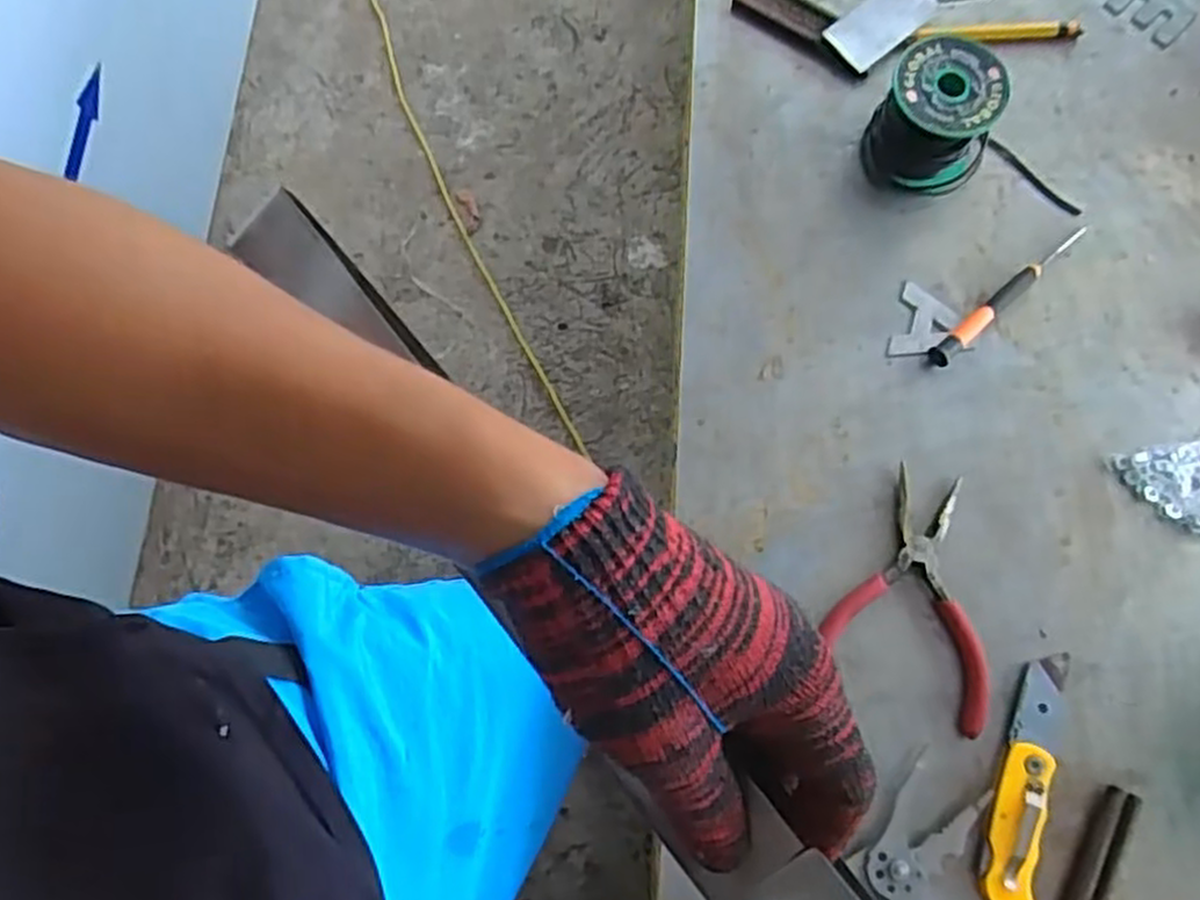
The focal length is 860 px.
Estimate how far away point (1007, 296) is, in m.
0.553
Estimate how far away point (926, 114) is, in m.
0.523
